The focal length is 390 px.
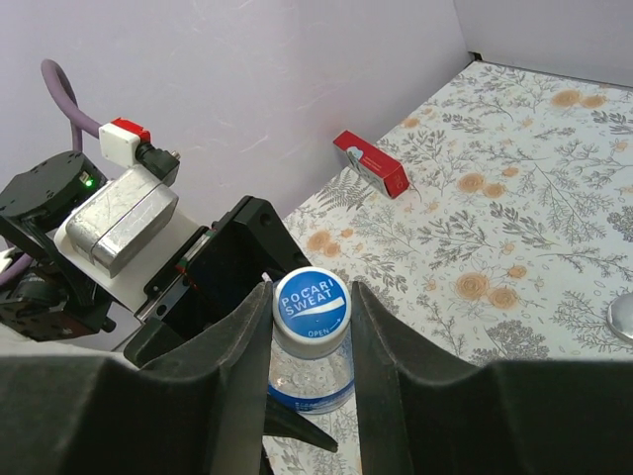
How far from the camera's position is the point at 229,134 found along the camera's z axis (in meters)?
0.679

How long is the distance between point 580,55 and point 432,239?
0.383 metres

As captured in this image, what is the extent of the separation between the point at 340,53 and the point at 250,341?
0.710 meters

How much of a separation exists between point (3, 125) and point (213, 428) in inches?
26.08

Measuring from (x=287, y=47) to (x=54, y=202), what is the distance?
54.5 cm

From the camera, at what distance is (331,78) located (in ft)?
2.338

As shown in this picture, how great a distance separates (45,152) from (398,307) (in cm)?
55.9

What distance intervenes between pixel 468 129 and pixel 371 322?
654 mm

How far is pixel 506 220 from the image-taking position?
1.708 feet

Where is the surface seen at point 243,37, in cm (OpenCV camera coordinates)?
(-11.6, -32.6, 61.4)

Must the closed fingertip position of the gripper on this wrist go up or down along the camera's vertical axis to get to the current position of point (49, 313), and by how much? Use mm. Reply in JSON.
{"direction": "down", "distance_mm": 30}

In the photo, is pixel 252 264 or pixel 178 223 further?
pixel 252 264

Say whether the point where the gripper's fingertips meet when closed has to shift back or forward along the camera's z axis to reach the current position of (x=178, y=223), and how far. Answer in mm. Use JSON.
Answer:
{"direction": "forward", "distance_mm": 58}

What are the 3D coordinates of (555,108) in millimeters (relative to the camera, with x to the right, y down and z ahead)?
(371, -207, 598)

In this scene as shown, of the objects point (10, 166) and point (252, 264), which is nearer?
point (252, 264)

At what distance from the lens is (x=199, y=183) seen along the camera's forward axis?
0.699m

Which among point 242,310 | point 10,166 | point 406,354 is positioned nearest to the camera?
point 406,354

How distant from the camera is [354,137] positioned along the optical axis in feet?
2.408

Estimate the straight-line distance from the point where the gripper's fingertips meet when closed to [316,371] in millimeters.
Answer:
40

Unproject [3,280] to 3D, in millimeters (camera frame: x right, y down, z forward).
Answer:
(-220, 27, 270)

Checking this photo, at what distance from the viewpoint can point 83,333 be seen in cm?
28.6

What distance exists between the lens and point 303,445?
47.1cm

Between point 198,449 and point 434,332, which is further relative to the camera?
point 434,332

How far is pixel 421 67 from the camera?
0.786 meters

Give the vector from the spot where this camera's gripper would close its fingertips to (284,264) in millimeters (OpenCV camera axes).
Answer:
(-18, -6, 82)

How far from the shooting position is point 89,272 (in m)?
0.182

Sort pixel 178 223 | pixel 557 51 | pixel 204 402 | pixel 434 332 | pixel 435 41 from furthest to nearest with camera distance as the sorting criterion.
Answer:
1. pixel 435 41
2. pixel 557 51
3. pixel 434 332
4. pixel 178 223
5. pixel 204 402
